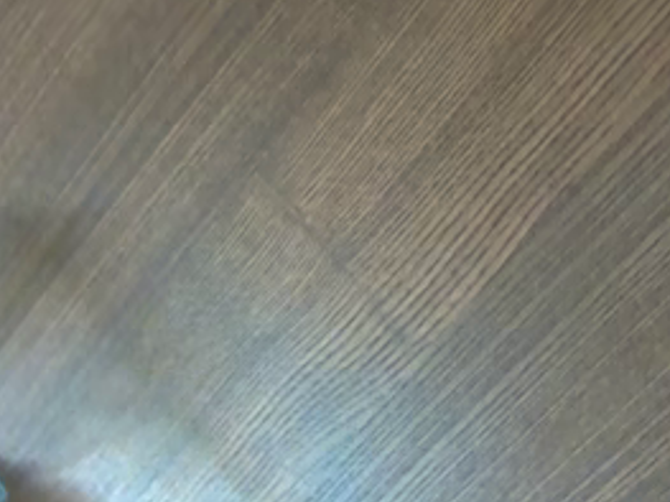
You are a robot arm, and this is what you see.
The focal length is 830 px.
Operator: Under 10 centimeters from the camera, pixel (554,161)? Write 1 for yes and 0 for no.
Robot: 0
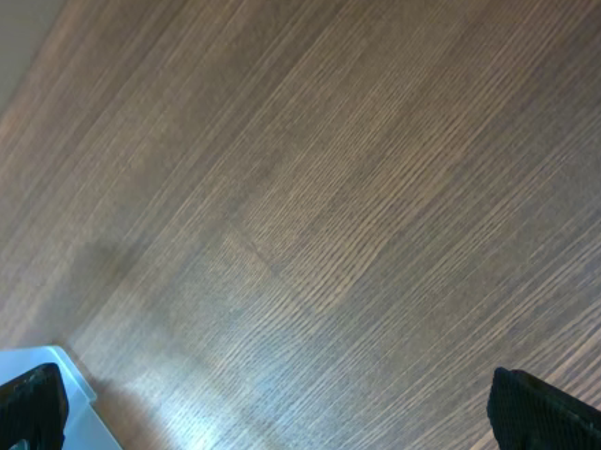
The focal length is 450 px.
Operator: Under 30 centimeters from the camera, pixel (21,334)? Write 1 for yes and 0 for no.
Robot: 0
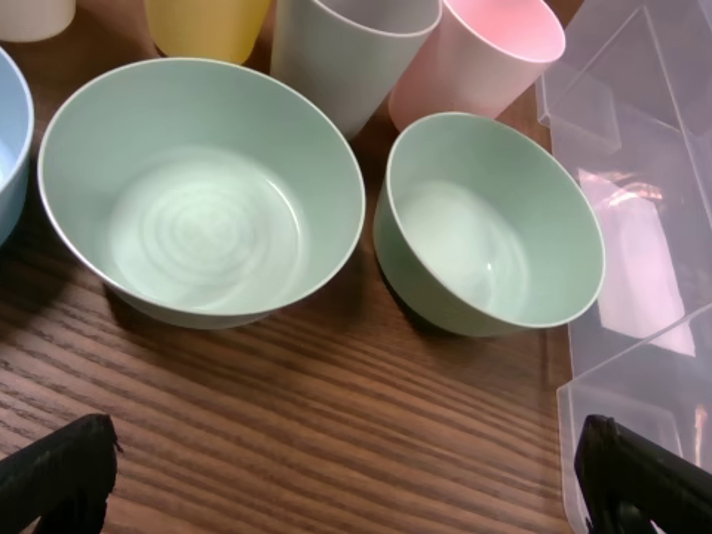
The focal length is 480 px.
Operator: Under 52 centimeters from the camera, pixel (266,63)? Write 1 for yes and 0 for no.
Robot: 1
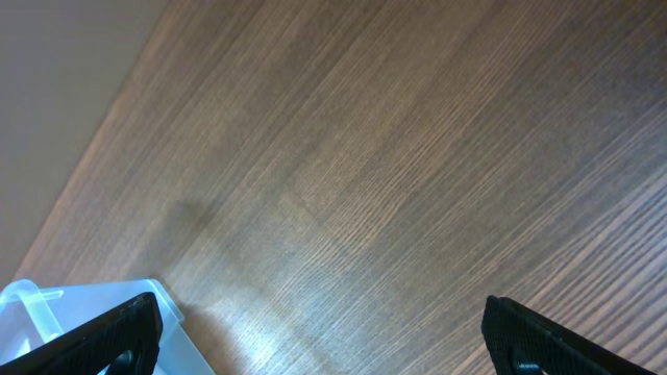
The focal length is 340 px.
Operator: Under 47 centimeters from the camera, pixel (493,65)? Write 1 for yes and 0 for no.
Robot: 1
